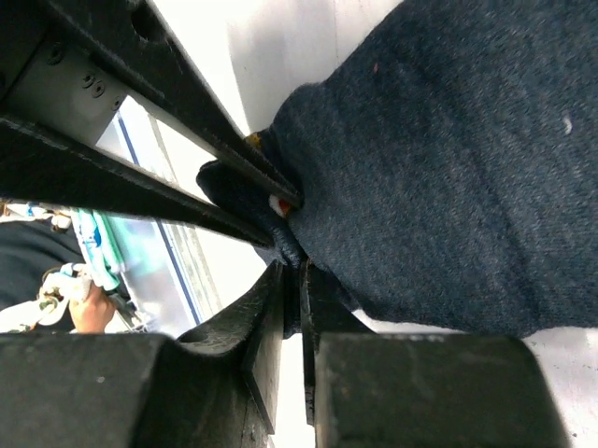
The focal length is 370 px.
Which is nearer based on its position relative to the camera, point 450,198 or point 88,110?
point 450,198

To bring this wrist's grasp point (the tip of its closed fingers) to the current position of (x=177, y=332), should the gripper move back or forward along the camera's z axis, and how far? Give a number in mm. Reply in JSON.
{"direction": "forward", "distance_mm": 327}

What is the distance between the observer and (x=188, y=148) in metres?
0.236

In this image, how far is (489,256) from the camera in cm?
8.5

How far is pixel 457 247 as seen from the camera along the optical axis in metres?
0.091

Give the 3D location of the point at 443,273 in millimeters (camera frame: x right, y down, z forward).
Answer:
(36, 14, 96)

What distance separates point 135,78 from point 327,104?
52mm

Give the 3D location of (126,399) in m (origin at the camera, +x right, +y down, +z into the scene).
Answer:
(-0.015, 0.015, 0.031)

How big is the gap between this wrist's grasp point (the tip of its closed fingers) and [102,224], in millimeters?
564

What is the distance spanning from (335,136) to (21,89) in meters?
0.087

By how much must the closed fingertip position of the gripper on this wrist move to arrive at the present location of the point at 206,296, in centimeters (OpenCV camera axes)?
(-8.0, 4.5, 16.4)

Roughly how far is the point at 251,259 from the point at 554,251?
0.544ft

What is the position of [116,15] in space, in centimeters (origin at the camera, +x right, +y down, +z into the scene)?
(-4.2, -4.6, 8.1)

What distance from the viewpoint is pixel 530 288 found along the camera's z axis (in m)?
0.081

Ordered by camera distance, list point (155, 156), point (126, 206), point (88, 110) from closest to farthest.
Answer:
point (126, 206) → point (88, 110) → point (155, 156)

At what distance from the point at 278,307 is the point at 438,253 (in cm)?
4.4

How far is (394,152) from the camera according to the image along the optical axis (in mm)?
97

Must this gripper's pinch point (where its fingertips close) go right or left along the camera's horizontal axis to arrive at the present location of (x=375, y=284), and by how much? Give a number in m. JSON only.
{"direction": "right", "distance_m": 0.026}

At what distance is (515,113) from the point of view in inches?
2.90

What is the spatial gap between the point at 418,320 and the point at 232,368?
7.5 cm

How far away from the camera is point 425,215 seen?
95mm

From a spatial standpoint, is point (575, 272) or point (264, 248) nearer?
point (575, 272)

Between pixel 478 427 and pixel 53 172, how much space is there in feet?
0.313

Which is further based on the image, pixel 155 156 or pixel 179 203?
pixel 155 156

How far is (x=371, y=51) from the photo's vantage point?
0.312 ft

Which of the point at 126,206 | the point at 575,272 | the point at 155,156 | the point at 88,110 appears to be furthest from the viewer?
the point at 155,156

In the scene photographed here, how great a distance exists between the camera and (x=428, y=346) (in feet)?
0.110
